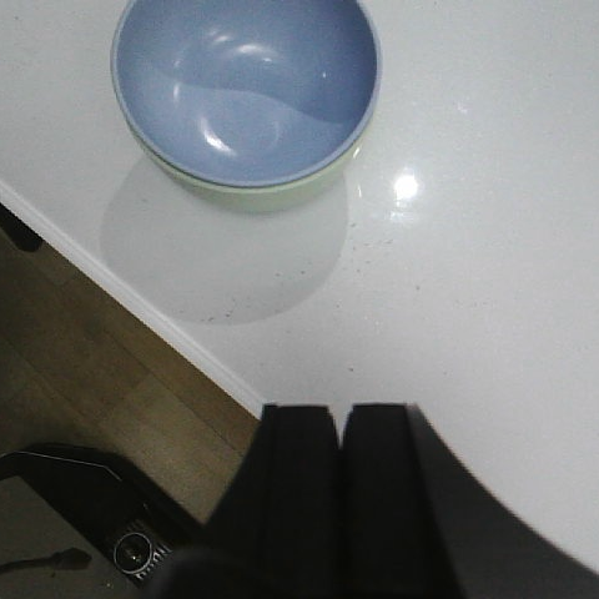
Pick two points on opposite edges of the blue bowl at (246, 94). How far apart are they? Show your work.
Physical size ≈ 12.8 cm
Edges: (116, 94), (376, 94)
Size in the image = 376 - 116 = 260 px
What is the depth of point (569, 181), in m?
0.380
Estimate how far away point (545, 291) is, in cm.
35.0
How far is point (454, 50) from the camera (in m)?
0.418
